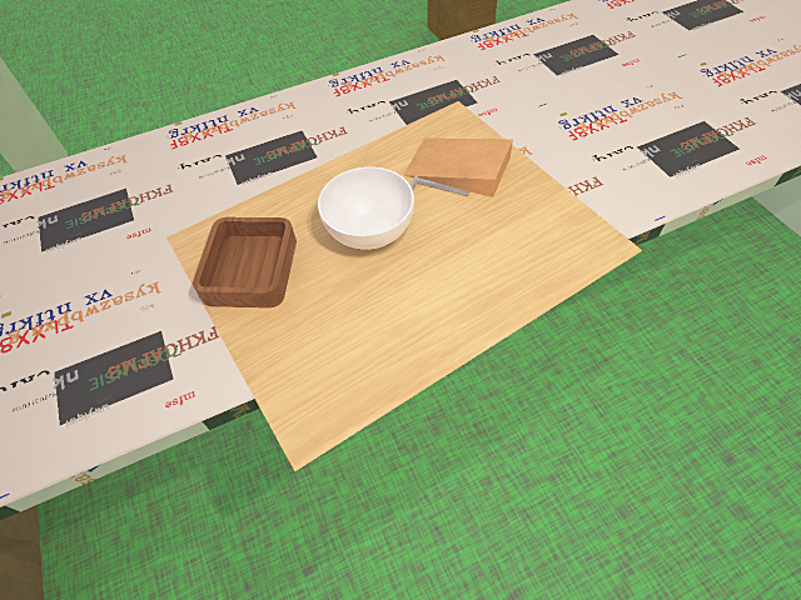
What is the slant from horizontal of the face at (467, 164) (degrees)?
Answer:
14°
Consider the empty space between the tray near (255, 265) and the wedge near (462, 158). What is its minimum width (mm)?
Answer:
180 millimeters
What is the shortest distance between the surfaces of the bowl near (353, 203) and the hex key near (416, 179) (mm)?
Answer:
31 millimeters
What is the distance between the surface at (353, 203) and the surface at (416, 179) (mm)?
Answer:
97 millimeters
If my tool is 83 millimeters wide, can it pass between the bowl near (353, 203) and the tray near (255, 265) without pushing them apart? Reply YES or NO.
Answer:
NO
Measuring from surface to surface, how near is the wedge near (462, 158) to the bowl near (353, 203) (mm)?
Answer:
61 millimeters
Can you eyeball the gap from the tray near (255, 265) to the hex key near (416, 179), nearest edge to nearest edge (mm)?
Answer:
163 millimeters
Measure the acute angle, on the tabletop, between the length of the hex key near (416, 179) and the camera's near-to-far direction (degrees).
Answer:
63°
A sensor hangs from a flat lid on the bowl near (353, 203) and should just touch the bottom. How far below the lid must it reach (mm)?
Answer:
53 millimeters
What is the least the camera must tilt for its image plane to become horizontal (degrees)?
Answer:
35°
